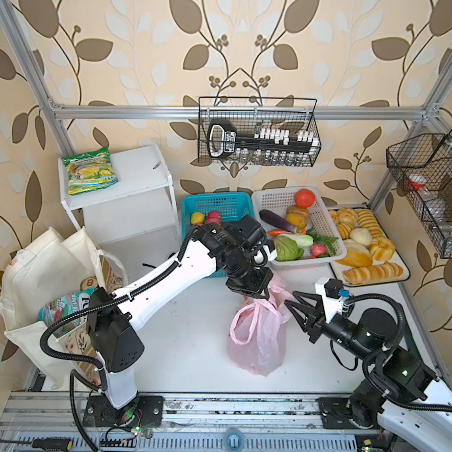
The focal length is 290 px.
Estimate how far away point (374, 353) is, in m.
0.524
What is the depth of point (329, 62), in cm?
83.2
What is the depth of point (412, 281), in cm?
98.5
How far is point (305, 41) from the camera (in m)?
0.795
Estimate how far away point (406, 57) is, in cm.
82.2
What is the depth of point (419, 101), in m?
0.915
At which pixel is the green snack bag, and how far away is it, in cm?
(89, 171), 80.7 cm
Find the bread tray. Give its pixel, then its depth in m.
(372, 257), 1.032 m
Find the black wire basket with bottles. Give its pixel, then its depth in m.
(232, 131), 0.827 m
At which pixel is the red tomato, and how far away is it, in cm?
(304, 198), 111.2 cm
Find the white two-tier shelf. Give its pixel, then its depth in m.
(111, 195), 0.804 m
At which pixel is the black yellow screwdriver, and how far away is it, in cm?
(56, 445), 68.9 cm
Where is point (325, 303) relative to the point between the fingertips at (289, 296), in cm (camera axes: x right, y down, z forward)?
4.9, -0.5, -9.7
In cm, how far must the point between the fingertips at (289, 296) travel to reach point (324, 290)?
11.7
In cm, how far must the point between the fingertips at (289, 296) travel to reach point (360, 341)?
17.9
